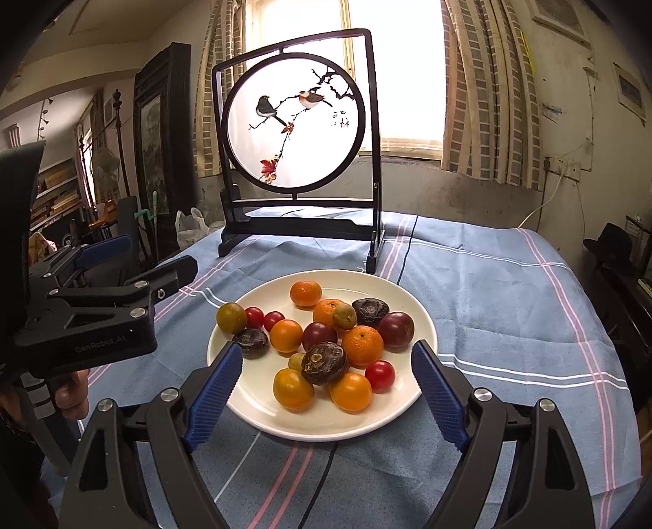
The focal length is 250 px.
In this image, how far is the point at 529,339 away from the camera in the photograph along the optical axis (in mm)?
252

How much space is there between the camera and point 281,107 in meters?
0.398

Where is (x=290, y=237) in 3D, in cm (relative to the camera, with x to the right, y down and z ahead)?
(-8.6, -9.2, 57.4)

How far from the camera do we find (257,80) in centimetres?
37.1

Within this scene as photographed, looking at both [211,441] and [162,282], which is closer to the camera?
[162,282]

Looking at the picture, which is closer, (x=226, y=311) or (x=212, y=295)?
(x=226, y=311)

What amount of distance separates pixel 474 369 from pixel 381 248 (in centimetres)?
31.7

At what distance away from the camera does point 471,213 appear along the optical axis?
0.970 metres

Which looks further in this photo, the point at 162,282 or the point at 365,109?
the point at 365,109

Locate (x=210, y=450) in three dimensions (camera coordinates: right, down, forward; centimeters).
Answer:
(-11.0, 16.3, 17.5)

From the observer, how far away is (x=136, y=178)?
1.442 m

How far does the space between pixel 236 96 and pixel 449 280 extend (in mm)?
547

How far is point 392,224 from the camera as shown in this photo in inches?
23.07

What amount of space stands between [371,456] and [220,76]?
69.0cm

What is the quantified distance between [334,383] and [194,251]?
1.623 ft

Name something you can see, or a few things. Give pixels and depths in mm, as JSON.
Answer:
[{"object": "heaped fruits", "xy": [326, 346], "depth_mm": 225}, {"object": "plate", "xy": [424, 321], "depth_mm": 270}]

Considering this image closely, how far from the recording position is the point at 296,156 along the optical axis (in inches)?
17.68

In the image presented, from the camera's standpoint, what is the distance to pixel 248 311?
30.2 centimetres
